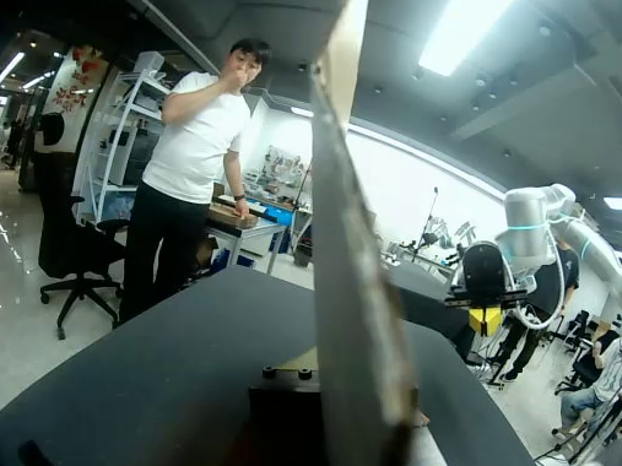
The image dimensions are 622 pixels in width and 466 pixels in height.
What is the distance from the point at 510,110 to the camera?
2127 millimetres

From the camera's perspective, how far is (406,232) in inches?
181.17

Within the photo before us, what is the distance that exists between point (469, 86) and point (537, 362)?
414.5cm

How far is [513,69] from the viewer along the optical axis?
173.1 centimetres

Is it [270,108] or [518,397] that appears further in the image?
[270,108]

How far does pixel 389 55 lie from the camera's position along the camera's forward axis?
277.7cm

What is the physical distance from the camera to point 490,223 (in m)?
4.480

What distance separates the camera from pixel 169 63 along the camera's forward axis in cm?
301.7

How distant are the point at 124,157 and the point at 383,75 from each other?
11.907ft

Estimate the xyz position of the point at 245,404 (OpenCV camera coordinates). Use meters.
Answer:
(-0.086, 0.210, 0.263)

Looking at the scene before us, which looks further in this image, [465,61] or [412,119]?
[412,119]

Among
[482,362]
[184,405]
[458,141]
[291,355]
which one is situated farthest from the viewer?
[458,141]

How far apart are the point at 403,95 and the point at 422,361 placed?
4.350 m

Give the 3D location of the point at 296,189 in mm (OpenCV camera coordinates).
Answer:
(-275, -804, 4728)

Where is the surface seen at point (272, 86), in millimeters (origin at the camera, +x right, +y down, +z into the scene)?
(-751, -2737, 4234)

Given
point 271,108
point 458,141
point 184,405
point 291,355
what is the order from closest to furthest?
point 184,405, point 291,355, point 458,141, point 271,108

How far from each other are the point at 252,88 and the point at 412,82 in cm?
273.4

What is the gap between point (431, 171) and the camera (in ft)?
14.902

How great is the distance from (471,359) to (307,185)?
3842mm

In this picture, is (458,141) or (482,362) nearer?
(482,362)

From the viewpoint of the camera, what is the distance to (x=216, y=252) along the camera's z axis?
6.820 ft

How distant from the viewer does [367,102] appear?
4.160 m

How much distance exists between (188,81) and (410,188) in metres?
4.464
